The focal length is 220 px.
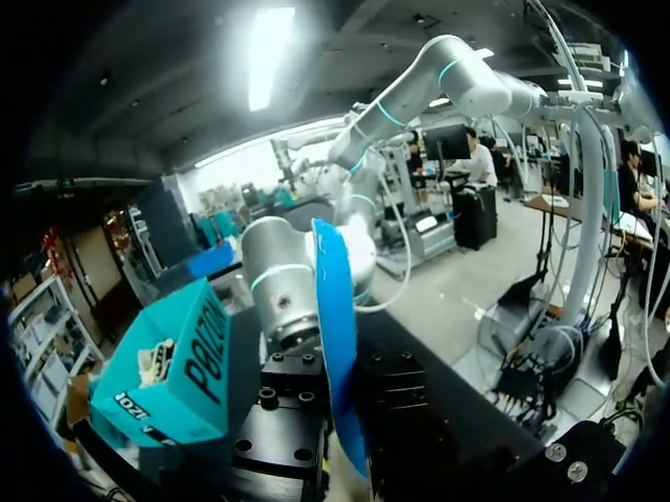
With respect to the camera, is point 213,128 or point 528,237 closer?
point 528,237

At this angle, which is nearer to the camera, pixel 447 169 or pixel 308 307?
pixel 308 307

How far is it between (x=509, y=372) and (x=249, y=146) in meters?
6.677

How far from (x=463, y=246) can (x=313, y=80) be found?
15.176ft

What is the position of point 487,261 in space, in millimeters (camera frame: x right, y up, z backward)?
(1319, -27, -1745)

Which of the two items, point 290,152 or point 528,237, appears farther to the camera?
point 528,237

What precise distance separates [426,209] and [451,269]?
1.967 ft

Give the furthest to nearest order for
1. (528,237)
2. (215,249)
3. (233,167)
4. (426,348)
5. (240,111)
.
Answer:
(233,167) > (240,111) > (528,237) > (215,249) > (426,348)

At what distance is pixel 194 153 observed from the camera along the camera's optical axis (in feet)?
14.763

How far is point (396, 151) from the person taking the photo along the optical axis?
1916mm

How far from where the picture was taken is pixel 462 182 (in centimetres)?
202.0

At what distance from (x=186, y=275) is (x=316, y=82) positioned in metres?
5.057

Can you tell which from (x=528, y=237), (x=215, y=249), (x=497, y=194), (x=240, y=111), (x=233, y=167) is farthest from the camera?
(x=233, y=167)

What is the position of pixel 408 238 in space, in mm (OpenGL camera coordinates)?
(613, 193, -2054)

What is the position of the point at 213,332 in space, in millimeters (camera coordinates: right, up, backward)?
(-306, -170, -428)

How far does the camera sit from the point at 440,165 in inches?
79.34

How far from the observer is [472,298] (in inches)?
55.43

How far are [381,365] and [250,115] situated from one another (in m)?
6.507

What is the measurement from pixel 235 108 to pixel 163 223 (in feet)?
14.338

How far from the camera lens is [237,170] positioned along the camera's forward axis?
530.4 centimetres

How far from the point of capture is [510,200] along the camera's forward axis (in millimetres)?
3029

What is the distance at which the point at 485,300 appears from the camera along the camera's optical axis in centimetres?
134.1

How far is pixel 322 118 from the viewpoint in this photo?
5329 mm
